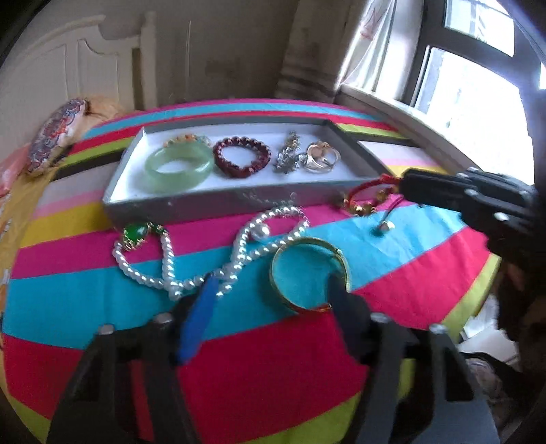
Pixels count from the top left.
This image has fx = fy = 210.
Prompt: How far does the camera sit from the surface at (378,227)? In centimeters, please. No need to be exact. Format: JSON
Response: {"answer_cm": 19}

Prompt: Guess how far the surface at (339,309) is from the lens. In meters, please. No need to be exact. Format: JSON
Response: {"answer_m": 0.09}

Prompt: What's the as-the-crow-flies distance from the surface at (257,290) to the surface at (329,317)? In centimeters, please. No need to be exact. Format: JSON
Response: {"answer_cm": 5}

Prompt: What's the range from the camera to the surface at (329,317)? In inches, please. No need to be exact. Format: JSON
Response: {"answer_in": 5}

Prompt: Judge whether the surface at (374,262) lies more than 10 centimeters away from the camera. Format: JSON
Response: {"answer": true}

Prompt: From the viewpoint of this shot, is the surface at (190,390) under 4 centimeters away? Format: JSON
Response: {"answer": false}

